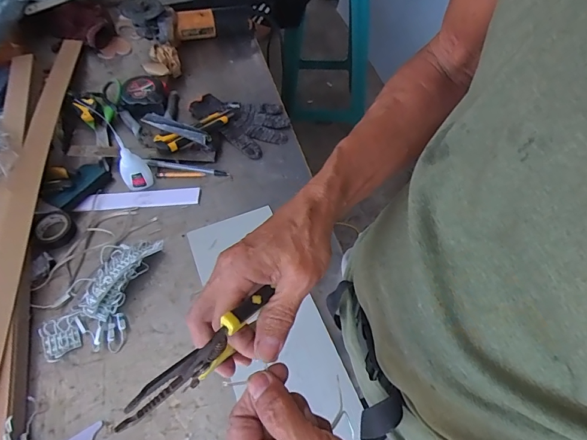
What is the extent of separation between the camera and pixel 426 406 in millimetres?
290

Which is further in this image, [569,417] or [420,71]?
[420,71]

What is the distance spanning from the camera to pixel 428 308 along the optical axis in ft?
0.895

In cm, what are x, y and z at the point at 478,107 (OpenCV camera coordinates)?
(11.7, -7.1, 24.5)

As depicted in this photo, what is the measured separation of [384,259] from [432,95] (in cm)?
16.5

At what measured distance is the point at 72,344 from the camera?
1.669 ft

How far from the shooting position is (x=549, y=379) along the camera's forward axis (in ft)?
0.797

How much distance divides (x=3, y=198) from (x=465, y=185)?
64.5 cm

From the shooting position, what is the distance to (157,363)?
50.1 centimetres

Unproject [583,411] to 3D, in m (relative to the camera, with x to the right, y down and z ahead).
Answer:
(0.176, 0.116, 0.234)

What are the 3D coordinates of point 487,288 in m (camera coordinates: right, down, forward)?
(0.131, 0.046, 0.260)

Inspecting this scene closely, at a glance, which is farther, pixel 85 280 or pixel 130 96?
pixel 130 96

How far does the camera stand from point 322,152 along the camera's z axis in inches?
65.27

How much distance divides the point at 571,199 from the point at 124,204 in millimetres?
611

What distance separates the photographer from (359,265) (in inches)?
14.36

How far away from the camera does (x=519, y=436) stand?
9.91 inches

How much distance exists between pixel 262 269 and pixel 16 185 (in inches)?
21.54

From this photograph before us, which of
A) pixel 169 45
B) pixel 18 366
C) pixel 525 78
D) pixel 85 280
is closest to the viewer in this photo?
pixel 525 78

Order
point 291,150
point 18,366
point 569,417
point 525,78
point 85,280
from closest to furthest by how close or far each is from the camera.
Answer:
1. point 525,78
2. point 569,417
3. point 18,366
4. point 85,280
5. point 291,150

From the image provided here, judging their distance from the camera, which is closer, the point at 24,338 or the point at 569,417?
the point at 569,417

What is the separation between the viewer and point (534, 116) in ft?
0.654

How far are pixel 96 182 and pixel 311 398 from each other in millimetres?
502

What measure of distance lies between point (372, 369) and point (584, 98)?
0.841 ft
